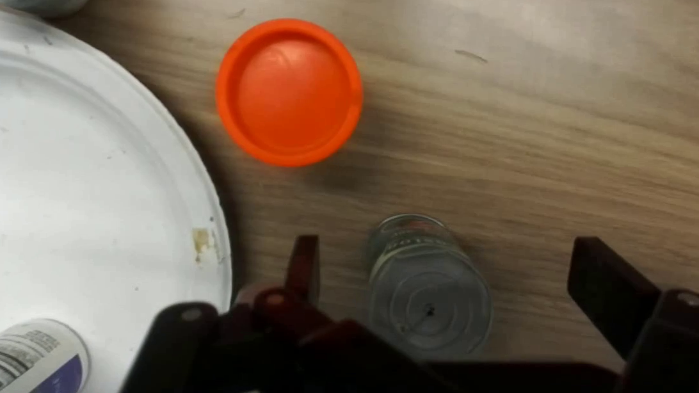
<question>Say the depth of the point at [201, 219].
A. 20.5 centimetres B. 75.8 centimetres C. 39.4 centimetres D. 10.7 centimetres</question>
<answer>A. 20.5 centimetres</answer>
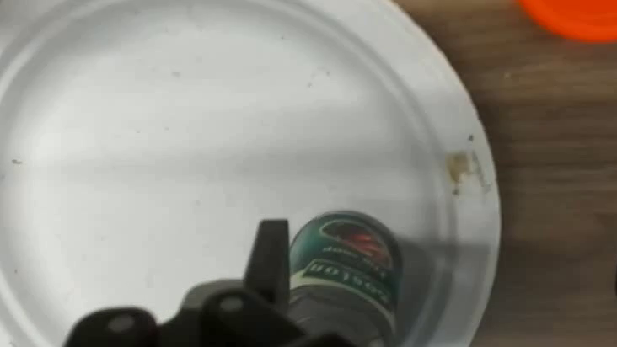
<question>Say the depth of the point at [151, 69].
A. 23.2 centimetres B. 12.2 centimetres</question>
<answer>A. 23.2 centimetres</answer>
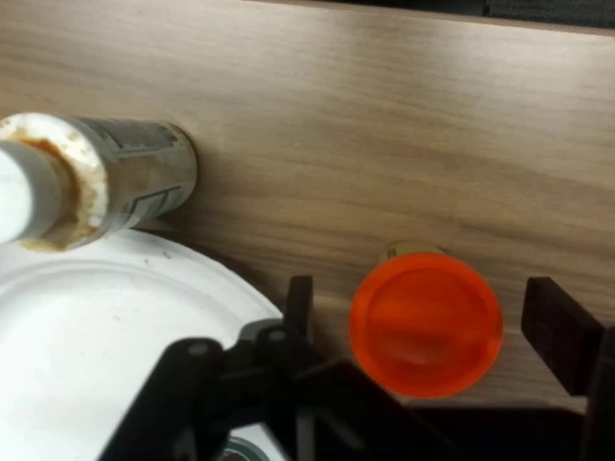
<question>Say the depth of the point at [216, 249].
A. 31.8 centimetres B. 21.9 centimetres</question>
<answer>B. 21.9 centimetres</answer>
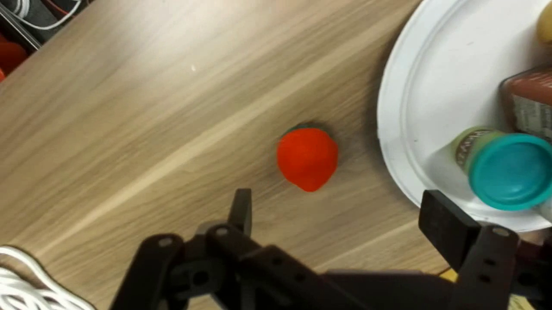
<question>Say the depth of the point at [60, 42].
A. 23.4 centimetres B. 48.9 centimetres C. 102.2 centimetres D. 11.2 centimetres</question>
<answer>A. 23.4 centimetres</answer>
